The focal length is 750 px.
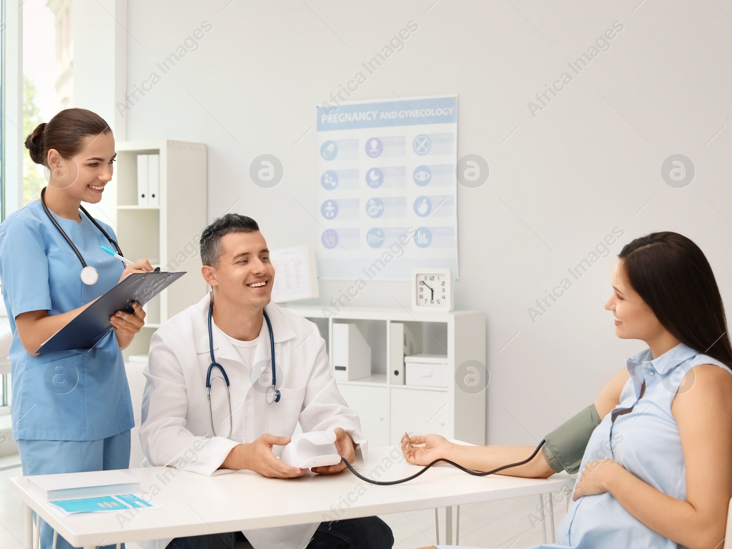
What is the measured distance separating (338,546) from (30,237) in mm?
1066

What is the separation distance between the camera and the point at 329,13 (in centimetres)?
459

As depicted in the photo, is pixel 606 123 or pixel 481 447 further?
pixel 606 123

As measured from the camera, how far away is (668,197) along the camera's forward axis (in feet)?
12.5

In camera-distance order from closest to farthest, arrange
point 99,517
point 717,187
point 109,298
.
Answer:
point 99,517
point 109,298
point 717,187

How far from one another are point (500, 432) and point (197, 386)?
2.67 meters

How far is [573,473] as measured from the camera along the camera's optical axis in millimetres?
1712

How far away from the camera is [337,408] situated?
195 cm

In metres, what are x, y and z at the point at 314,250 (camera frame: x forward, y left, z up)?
(4.55, 0.31, 0.14)

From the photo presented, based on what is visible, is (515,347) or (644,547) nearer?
(644,547)

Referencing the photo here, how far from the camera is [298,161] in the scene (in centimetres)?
471

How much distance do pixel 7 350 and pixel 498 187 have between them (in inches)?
112

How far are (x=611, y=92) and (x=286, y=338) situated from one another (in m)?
2.67

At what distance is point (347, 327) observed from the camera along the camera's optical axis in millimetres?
4172

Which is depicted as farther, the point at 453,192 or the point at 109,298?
the point at 453,192

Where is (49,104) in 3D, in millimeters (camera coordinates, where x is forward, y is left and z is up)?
(4952, 2101, 1126)

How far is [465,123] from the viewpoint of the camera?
13.9ft

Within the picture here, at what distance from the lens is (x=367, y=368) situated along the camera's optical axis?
4355 mm

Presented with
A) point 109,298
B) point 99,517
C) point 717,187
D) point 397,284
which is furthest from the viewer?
point 397,284

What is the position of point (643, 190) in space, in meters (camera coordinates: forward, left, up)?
(3.85, -1.44, 0.43)

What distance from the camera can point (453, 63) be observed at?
4251 mm

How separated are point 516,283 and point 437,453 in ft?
8.05

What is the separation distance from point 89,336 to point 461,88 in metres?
2.96
